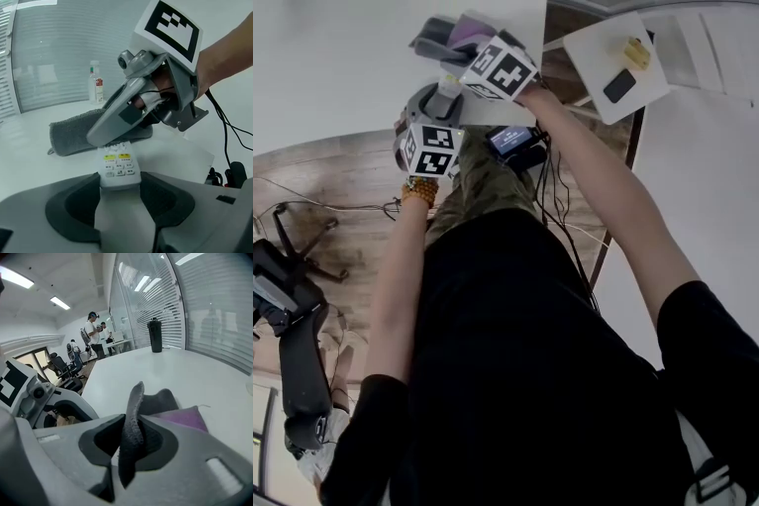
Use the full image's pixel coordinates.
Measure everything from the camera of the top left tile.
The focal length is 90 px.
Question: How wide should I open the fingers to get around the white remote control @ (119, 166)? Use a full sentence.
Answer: Edge to edge, the white remote control @ (119, 166) spans 5 cm.

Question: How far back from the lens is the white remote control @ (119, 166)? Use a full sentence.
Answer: Looking through the camera, the white remote control @ (119, 166) is about 10 cm away.

